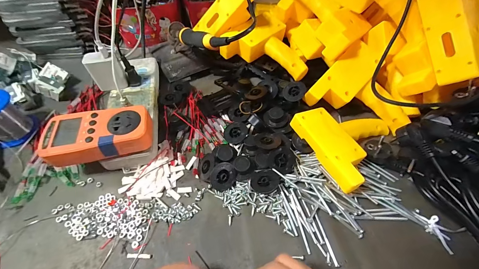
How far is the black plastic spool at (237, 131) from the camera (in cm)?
35.6
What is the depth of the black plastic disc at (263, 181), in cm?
30.3
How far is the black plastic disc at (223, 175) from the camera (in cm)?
30.1
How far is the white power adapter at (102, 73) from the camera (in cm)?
35.6
